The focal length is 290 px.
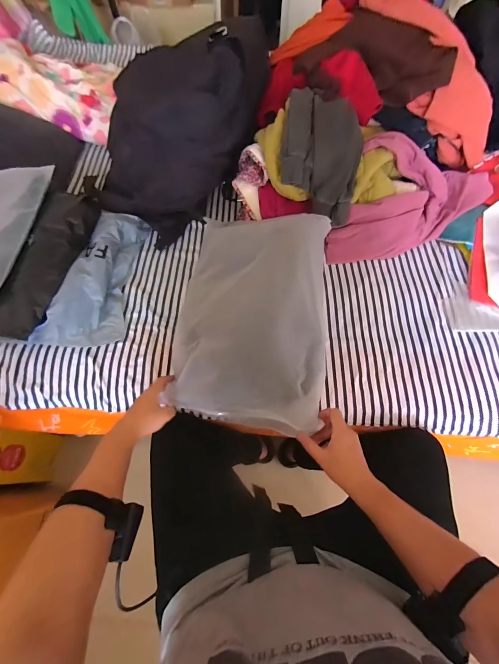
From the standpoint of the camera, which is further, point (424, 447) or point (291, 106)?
point (291, 106)

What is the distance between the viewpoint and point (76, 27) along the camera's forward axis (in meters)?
1.179

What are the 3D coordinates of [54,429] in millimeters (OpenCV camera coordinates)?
(-516, 258, 747)

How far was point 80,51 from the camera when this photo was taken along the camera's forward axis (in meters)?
1.208

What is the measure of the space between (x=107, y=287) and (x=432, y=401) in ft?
2.705

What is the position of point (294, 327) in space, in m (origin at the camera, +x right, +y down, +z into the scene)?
(0.085, -0.009, 0.555)

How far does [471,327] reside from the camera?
2.329 feet

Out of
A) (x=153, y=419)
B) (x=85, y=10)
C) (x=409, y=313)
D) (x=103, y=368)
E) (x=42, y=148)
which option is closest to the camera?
(x=153, y=419)

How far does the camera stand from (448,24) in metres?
0.726

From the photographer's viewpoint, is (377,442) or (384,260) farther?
(384,260)

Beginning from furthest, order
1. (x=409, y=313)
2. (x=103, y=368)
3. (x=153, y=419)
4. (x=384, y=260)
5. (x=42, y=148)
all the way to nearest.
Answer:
(x=42, y=148) → (x=384, y=260) → (x=409, y=313) → (x=103, y=368) → (x=153, y=419)

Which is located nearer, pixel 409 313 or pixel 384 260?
pixel 409 313

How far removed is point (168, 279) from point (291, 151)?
44.4cm

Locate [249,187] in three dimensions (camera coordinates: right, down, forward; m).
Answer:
(0.000, -0.394, 0.793)

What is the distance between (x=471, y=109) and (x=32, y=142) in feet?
4.294

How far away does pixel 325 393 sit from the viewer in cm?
64.4

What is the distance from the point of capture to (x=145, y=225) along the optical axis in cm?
86.2

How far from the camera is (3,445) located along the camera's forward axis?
0.777m

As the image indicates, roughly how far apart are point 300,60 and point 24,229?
2.763 feet

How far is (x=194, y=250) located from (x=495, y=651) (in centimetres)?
89.6

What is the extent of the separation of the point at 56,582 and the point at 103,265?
0.631m

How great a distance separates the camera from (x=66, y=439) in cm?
97.8

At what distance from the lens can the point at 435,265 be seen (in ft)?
2.629
